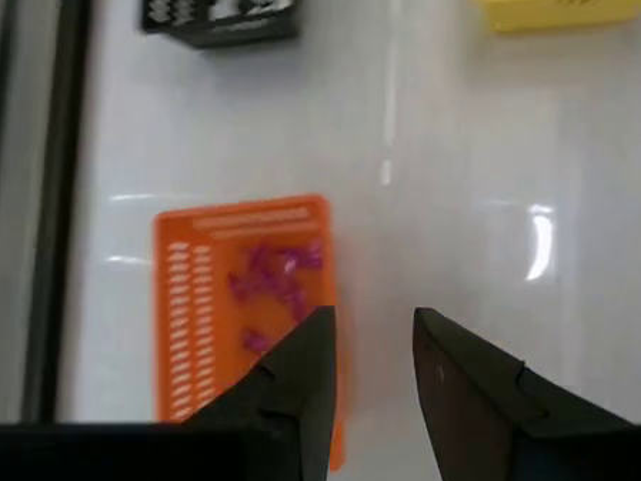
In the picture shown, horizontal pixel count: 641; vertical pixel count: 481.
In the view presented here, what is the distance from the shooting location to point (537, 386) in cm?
6.7

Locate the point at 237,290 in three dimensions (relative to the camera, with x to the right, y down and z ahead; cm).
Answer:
(-5.8, 3.5, 32.7)

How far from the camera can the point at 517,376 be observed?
0.071 m

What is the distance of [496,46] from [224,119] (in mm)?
198

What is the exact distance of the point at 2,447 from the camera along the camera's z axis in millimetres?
36

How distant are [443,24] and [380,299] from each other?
192mm

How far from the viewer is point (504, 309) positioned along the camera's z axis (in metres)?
0.286

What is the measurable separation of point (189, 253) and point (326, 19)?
195 millimetres

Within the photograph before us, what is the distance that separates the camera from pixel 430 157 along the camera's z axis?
1.011 feet

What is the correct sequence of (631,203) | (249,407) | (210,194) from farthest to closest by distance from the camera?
(210,194)
(631,203)
(249,407)

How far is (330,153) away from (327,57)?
71 millimetres

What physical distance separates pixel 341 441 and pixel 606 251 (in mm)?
193

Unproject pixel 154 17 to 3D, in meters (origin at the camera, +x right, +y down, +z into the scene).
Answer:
(-0.114, -0.154, 0.323)

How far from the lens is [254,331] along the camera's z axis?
322 millimetres

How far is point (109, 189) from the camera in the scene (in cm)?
37.1

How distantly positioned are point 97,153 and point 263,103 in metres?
0.145

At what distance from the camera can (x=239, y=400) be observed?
6.4 centimetres

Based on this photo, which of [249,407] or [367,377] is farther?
[367,377]

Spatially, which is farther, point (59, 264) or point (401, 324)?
point (59, 264)

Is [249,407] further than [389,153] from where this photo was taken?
No

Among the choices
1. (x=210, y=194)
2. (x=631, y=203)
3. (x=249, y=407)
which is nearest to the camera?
(x=249, y=407)

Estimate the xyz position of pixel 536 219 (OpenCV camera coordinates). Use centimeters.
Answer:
(13.6, -1.3, 28.7)

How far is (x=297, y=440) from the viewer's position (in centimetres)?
5.7
